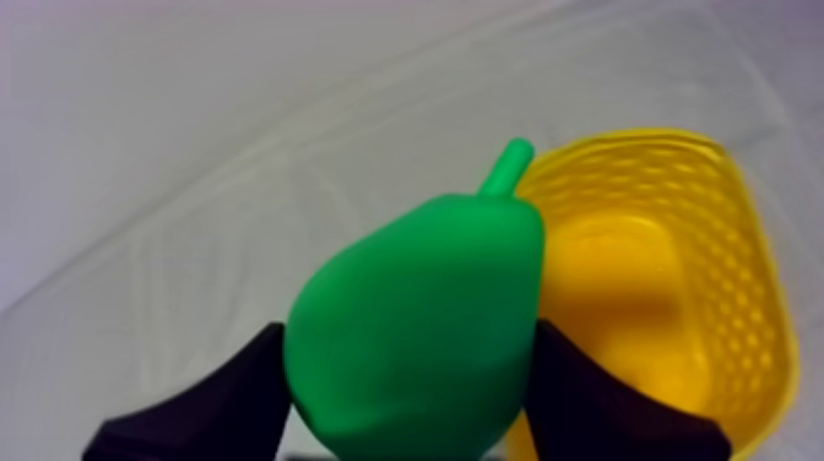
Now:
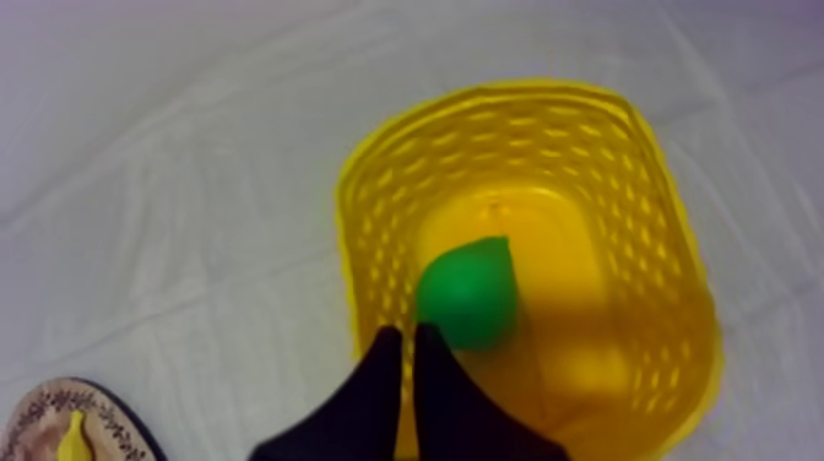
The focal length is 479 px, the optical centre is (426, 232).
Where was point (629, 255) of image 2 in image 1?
[716, 277]
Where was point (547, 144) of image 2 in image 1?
[644, 179]
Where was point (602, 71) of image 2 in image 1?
[680, 102]
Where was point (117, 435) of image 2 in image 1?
out of view
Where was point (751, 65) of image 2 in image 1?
[809, 89]
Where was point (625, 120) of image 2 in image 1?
[717, 161]
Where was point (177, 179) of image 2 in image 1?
[281, 210]
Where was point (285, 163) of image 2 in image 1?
[394, 195]
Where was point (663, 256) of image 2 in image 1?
[747, 280]
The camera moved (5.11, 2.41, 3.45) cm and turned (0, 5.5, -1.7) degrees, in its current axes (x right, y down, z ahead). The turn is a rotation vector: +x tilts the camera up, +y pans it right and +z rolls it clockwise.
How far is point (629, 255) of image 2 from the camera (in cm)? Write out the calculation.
In image 1: (716, 277)
Lens distortion: too large to triangulate
Depth ≈ 29.0 cm
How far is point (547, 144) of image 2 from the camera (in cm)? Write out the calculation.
In image 1: (644, 179)
Lens distortion: too large to triangulate
Depth ≈ 31.0 cm
